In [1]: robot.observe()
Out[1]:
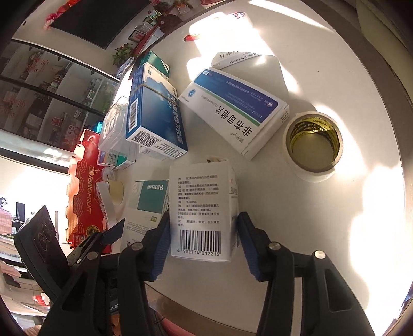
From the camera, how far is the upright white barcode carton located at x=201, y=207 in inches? 4.2
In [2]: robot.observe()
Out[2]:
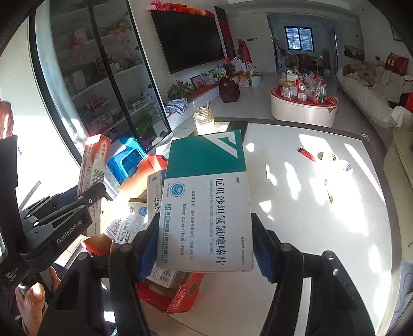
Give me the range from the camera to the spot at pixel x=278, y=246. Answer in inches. 2.9
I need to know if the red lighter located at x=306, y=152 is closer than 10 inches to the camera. no
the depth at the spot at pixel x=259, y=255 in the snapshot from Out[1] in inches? 2.8
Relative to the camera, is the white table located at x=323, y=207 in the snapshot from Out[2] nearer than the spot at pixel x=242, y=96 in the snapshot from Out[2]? yes
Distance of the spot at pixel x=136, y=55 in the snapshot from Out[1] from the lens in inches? 58.1
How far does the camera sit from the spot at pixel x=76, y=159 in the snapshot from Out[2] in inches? 27.4
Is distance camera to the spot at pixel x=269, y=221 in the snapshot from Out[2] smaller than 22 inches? yes
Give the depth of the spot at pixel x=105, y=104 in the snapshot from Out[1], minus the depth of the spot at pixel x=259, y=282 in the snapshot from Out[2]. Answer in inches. 43.7
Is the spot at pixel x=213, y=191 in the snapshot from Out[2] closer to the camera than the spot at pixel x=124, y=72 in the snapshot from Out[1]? yes
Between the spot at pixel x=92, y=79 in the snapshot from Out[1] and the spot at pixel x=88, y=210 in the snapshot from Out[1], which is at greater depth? spot at pixel x=92, y=79 in the snapshot from Out[1]
